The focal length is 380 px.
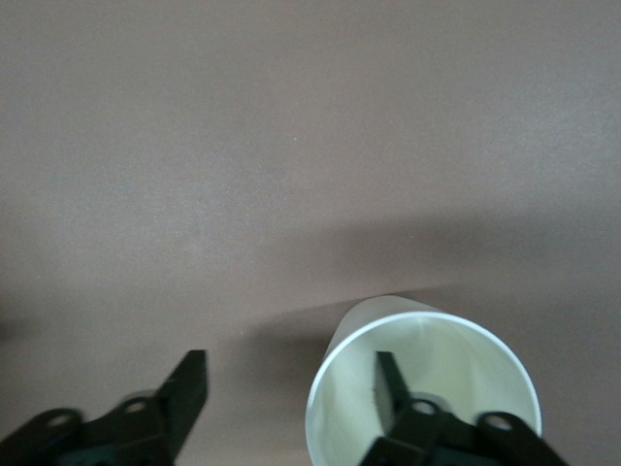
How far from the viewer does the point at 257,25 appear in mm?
203

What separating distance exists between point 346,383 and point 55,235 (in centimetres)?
18.3

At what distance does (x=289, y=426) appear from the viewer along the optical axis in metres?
0.210

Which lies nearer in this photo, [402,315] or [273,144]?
[402,315]

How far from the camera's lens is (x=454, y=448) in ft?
0.336

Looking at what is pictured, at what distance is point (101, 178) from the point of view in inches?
8.27

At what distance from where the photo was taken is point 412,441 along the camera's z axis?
3.78 inches

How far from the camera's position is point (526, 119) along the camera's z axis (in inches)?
7.81

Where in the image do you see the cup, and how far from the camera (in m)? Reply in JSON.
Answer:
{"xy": [456, 374], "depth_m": 0.189}

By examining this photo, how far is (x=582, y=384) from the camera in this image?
0.660 feet

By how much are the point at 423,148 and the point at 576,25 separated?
0.101m

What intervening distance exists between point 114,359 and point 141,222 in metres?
0.080

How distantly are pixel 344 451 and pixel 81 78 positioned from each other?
23.4 centimetres

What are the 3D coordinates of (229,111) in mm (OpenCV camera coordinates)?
(-46, -69, 205)

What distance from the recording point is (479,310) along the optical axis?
20.2 centimetres

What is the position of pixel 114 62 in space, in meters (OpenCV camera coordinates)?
(-0.111, -0.097, 0.208)

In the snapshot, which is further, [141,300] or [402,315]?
[141,300]

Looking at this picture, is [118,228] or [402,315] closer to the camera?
[402,315]
